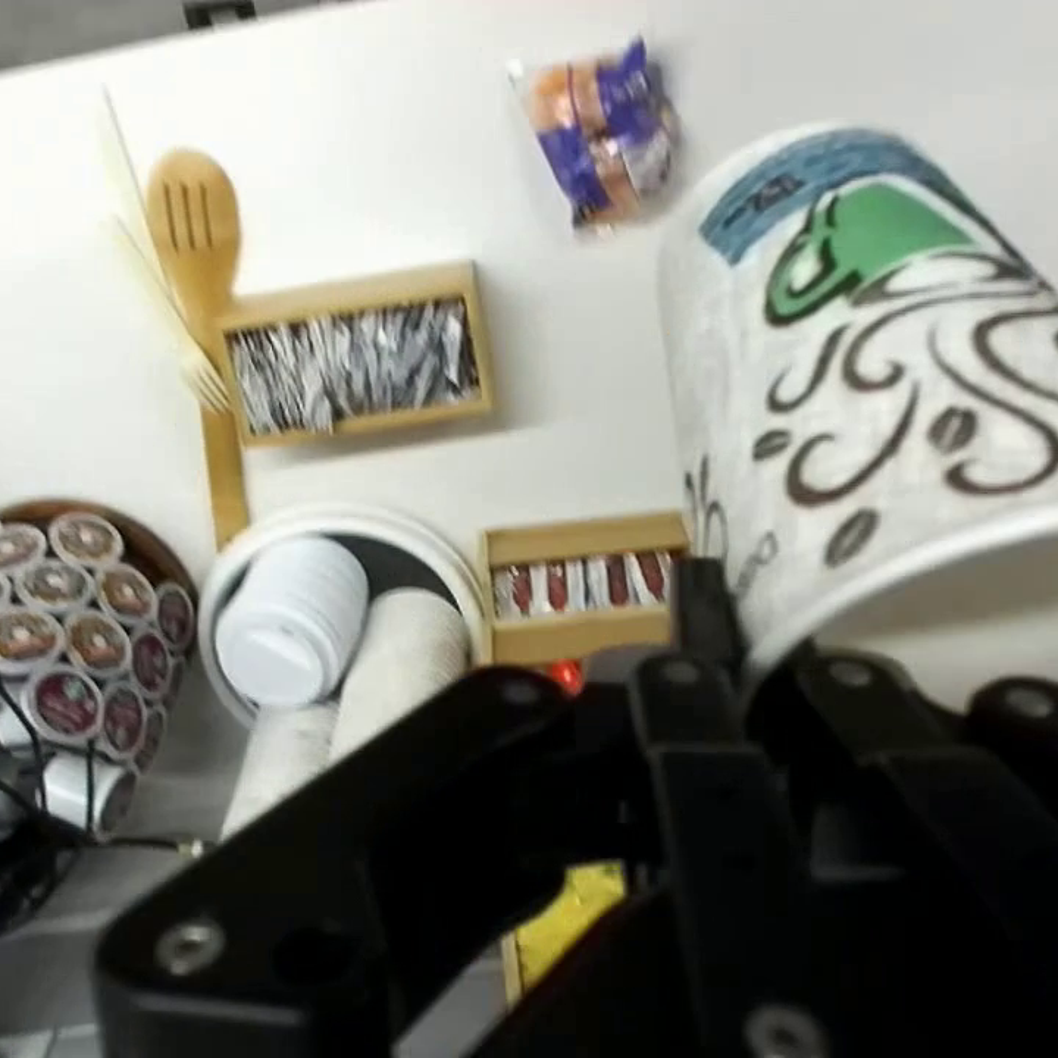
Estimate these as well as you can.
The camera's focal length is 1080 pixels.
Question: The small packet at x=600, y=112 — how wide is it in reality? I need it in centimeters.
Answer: 8.7 centimeters

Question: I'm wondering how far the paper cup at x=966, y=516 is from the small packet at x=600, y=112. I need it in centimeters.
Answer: 61.8 centimeters

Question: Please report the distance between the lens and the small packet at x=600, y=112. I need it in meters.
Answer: 0.684 meters

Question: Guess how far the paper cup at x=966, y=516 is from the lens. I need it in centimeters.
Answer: 12.6 centimeters

